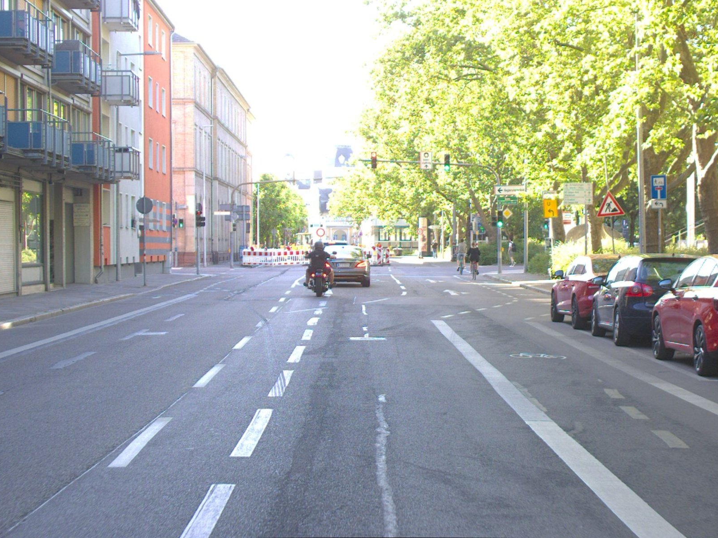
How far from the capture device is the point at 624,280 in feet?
85.0

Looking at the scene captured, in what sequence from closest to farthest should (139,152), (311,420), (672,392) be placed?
1. (311,420)
2. (672,392)
3. (139,152)

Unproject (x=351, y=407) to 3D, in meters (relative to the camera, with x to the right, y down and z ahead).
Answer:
(-0.07, 1.33, 14.83)

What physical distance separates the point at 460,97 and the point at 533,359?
52.1 meters

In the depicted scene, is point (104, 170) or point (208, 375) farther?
point (104, 170)

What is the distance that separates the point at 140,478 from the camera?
1002 cm

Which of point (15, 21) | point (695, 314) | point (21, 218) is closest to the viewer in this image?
point (695, 314)

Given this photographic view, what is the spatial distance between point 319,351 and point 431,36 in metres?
41.8

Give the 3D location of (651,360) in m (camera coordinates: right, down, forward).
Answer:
(4.04, 1.26, 21.25)

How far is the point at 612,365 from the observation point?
806 inches

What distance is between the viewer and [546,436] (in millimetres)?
12582

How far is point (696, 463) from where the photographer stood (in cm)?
1112

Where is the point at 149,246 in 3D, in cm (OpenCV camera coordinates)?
(-876, -94, 6435)

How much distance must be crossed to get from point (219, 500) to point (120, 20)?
4795cm

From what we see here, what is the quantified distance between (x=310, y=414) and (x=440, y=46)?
157 feet

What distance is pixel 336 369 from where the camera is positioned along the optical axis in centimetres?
1903

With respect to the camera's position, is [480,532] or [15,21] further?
[15,21]

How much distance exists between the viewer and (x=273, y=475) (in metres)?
10.3

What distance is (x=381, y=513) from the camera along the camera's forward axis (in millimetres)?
8873

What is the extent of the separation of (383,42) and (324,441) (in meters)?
51.4

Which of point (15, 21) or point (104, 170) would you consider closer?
point (15, 21)

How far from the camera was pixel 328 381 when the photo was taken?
57.3 feet

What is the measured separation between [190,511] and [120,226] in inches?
1859
